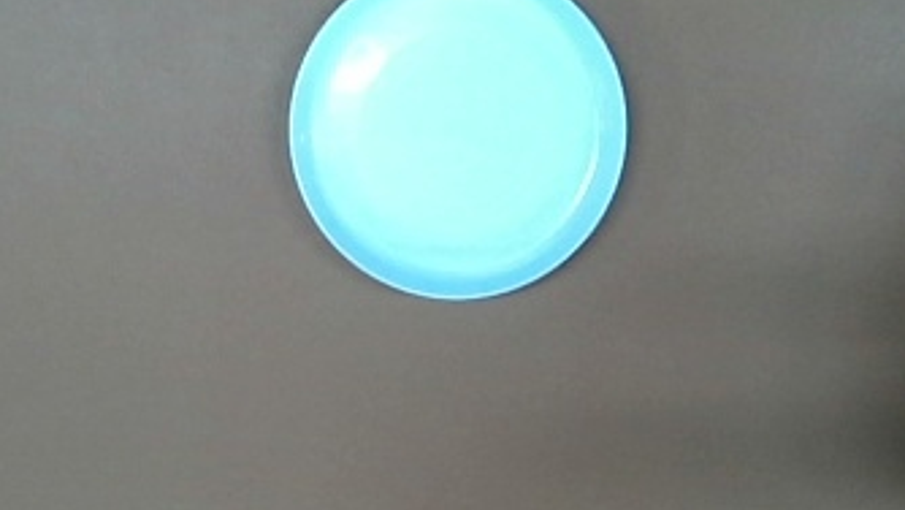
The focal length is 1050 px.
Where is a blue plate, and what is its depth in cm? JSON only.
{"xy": [456, 107], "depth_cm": 58.6}
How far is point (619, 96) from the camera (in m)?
0.572
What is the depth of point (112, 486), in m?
0.642
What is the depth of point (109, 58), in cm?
59.8
